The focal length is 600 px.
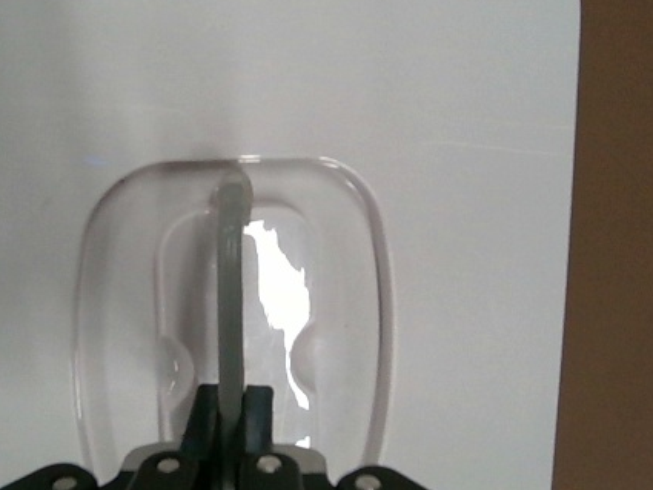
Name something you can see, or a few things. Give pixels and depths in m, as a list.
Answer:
- white lid (5, 72): 0.153 m

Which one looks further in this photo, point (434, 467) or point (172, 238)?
point (434, 467)

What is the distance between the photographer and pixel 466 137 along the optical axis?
20.7 centimetres

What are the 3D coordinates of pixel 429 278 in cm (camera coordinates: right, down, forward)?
(3.5, 1.1, 21.0)

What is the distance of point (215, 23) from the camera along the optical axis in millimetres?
172

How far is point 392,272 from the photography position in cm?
20.5

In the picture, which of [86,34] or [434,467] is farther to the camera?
[434,467]

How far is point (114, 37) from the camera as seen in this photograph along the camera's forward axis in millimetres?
161

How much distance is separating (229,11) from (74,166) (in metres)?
0.065

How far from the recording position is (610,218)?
45.0 cm

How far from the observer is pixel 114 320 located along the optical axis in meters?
0.175

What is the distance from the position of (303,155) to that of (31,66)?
0.274 ft

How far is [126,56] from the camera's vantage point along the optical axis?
0.163 metres

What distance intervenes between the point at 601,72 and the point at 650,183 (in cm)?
9.4

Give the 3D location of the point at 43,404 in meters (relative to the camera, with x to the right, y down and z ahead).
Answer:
(-0.084, 0.047, 0.170)

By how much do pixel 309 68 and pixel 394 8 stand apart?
3.5 cm

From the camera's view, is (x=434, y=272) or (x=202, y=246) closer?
(x=202, y=246)

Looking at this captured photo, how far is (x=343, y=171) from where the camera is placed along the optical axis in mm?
195
